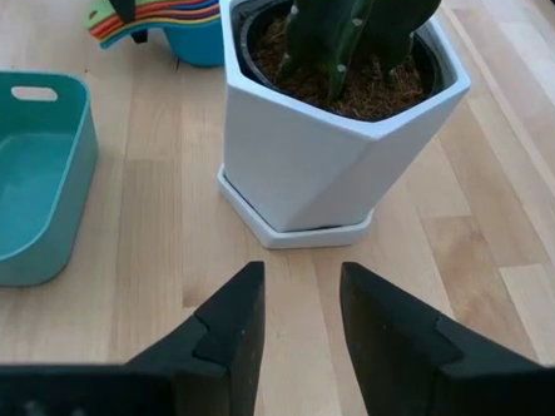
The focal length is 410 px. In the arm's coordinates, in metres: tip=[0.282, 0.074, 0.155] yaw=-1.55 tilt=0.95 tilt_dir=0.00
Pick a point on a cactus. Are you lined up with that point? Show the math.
Cactus: at (352, 19)
Going straight down, the gripper lands at: (276, 389)
Error right in the image ≈ 0.026 m
Error up in the image ≈ 0.121 m
Image right, in the arm's axes = (cos(yaw), sin(yaw)) = (cos(-1.55), sin(-1.55)) = (0.021, -1.000)
Image up, in the arm's axes = (-sin(yaw), cos(yaw)) = (1.000, 0.021)
Move = error right × image right + error up × image up = 0.026 × (0.021, -1.000) + 0.121 × (1.000, 0.021) = (0.122, -0.023) m
Target = tip + move = (0.282, 0.074) + (0.122, -0.023) = (0.404, 0.051) m
Length of the move = √(0.122² + (-0.023)²) = 0.124 m
Lined up (within 0.02 m)? 0.124 ≥ 0.02, so no
